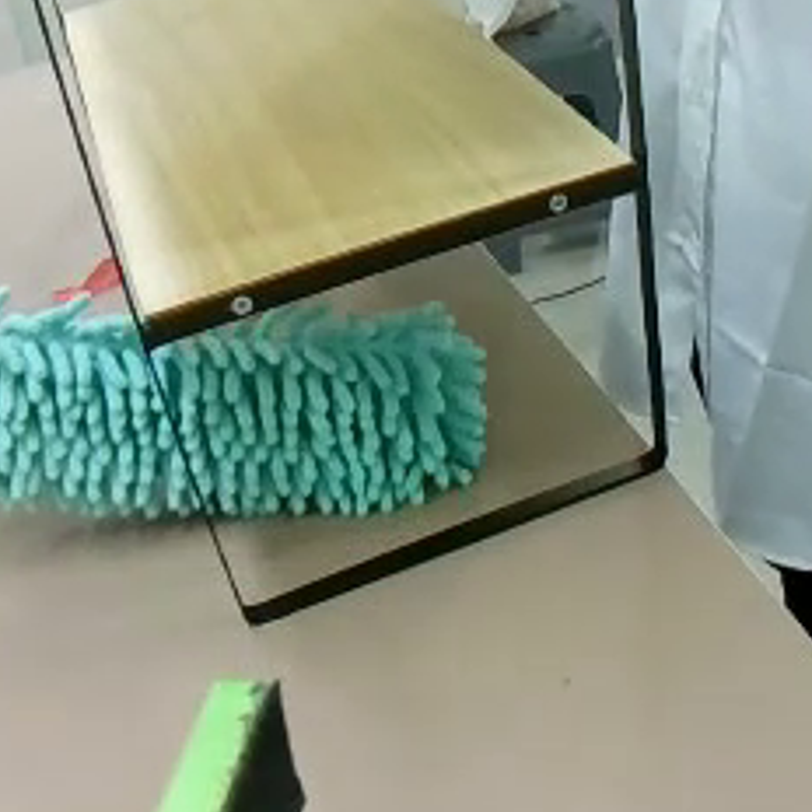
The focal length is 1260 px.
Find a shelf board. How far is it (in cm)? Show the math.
Location: (302, 127)
Edges: (100, 182), (503, 53)
Apparent span = √((503 - 100)² + (182 - 53)²) = 423 px
Actual span ≈ 19.9 cm
Depth = focal length × actual span / apparent span = 1260 × 19.9 / 423 = 59.3 cm
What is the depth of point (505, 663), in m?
0.50
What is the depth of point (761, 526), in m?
0.78
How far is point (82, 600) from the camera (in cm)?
54.7
